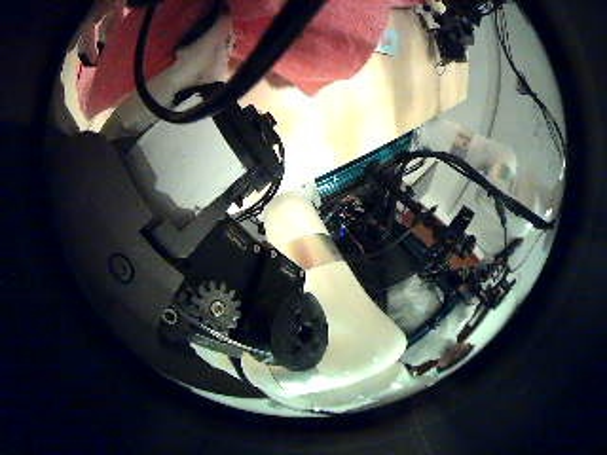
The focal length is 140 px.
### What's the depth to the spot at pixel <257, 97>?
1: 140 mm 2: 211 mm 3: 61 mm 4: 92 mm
1: 140 mm

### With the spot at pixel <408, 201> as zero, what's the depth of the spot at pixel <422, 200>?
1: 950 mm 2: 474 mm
1: 950 mm

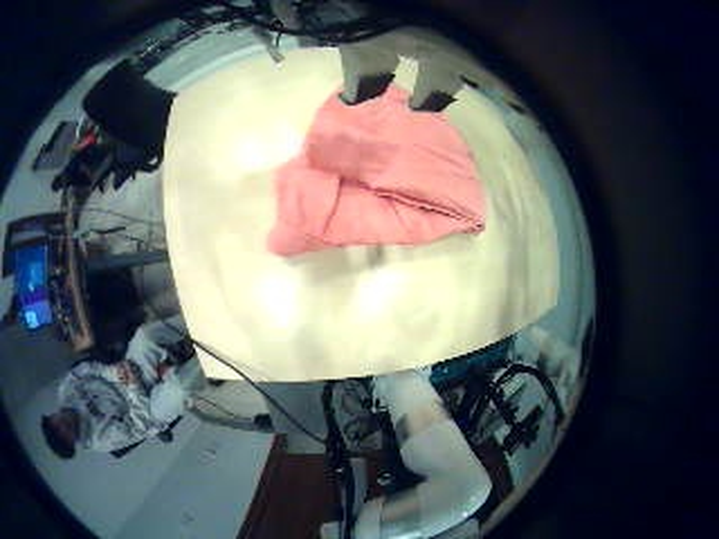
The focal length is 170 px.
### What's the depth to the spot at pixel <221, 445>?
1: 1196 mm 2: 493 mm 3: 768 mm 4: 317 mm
1: 1196 mm

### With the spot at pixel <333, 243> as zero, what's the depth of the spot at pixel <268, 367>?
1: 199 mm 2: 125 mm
2: 125 mm

